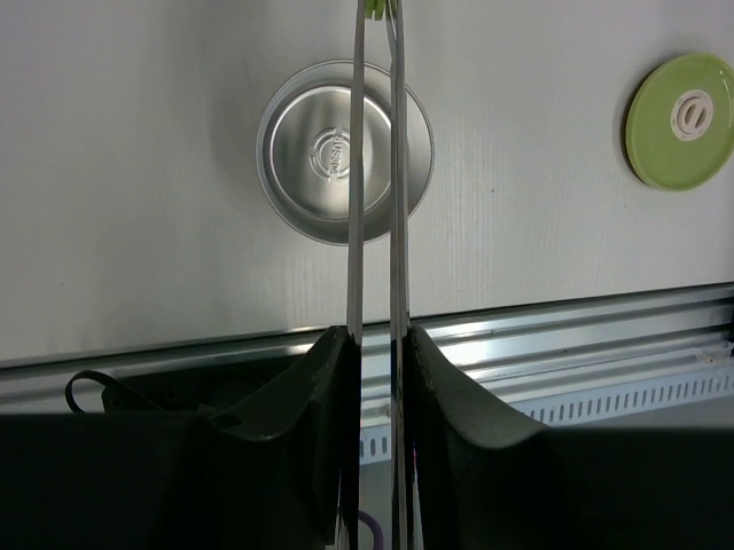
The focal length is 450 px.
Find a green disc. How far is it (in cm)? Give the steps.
Pixel: (681, 111)
Opposite edges: (680, 57), (680, 189)
Size in pixels = 189 - 57 = 132 px
Actual size ≈ 11.2 cm
Depth = focal length · actual size / size in pixels = 450 · 11.2 / 132 = 38.2 cm
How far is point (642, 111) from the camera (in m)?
0.378
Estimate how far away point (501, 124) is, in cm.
36.6
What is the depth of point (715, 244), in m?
0.446
